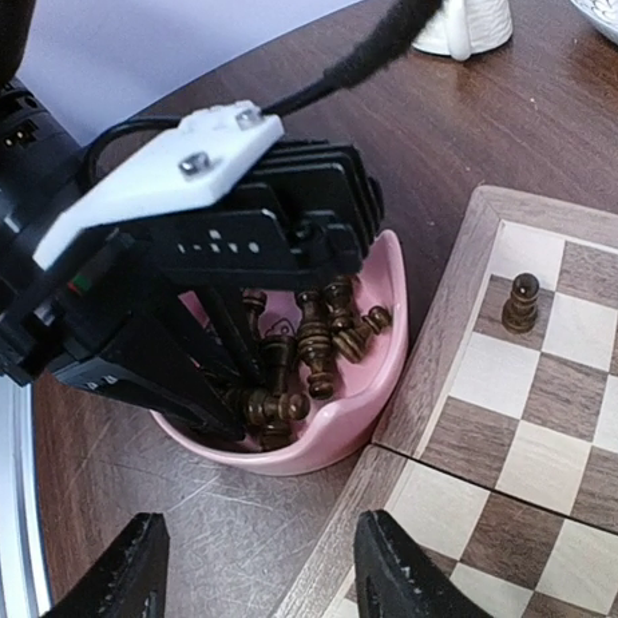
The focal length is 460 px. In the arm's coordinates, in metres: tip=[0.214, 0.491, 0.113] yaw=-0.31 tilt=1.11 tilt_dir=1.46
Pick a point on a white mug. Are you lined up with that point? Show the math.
White mug: pixel (451, 28)
Spot straight below the gripper: (334, 556)
Gap right in the image: about 0.136 m
Gap up in the image: about 0.299 m
Image right, in the arm's axes = (cos(yaw), sin(yaw)) = (cos(-0.31), sin(-0.31)) = (0.952, -0.305)
Image up, in the arm's axes = (-sin(yaw), cos(yaw)) = (0.305, 0.952)
Move = gap right * image right + gap up * image up = 0.136 * (0.952, -0.305) + 0.299 * (0.305, 0.952) = (0.221, 0.243) m
Goal = tip + move = (0.214, 0.491) + (0.221, 0.243) = (0.435, 0.734) m
Length of the move = sqrt(0.221^2 + 0.243^2) = 0.328 m
Lined up (within 0.02 m)? 0.328 >= 0.02, so no
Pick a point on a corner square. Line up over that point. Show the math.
Corner square: pixel (546, 463)
Spot straight below the gripper: (334, 556)
Gap right in the image: about 0.082 m
Gap up in the image: about 0.019 m
Image right, in the arm's axes = (cos(yaw), sin(yaw)) = (cos(-0.31), sin(-0.31)) = (0.952, -0.305)
Image up, in the arm's axes = (-sin(yaw), cos(yaw)) = (0.305, 0.952)
Move = gap right * image right + gap up * image up = 0.082 * (0.952, -0.305) + 0.019 * (0.305, 0.952) = (0.084, -0.007) m
Goal = tip + move = (0.214, 0.491) + (0.084, -0.007) = (0.298, 0.484) m
Length of the move = sqrt(0.084^2 + (-0.007)^2) = 0.084 m
Lined up before the move (within 0.02 m)? 0.084 >= 0.02, so no
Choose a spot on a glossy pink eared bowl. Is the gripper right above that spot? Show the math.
Glossy pink eared bowl: pixel (337, 427)
Spot straight below the gripper: (334, 556)
Gap right in the image: about 0.011 m
Gap up in the image: about 0.041 m
Image right, in the arm's axes = (cos(yaw), sin(yaw)) = (cos(-0.31), sin(-0.31)) = (0.952, -0.305)
Image up, in the arm's axes = (-sin(yaw), cos(yaw)) = (0.305, 0.952)
Move = gap right * image right + gap up * image up = 0.011 * (0.952, -0.305) + 0.041 * (0.305, 0.952) = (0.023, 0.036) m
Goal = tip + move = (0.214, 0.491) + (0.023, 0.036) = (0.237, 0.527) m
Length of the move = sqrt(0.023^2 + 0.036^2) = 0.043 m
Lined up (within 0.02 m)? 0.043 >= 0.02, so no
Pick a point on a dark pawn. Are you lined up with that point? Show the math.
Dark pawn: pixel (522, 304)
Spot straight below the gripper: (334, 556)
Gap right in the image: about 0.086 m
Gap up in the image: about 0.075 m
Image right, in the arm's axes = (cos(yaw), sin(yaw)) = (cos(-0.31), sin(-0.31)) = (0.952, -0.305)
Image up, in the arm's axes = (-sin(yaw), cos(yaw)) = (0.305, 0.952)
Move = gap right * image right + gap up * image up = 0.086 * (0.952, -0.305) + 0.075 * (0.305, 0.952) = (0.105, 0.045) m
Goal = tip + move = (0.214, 0.491) + (0.105, 0.045) = (0.319, 0.536) m
Length of the move = sqrt(0.105^2 + 0.045^2) = 0.114 m
Lined up (within 0.02 m)? 0.114 >= 0.02, so no
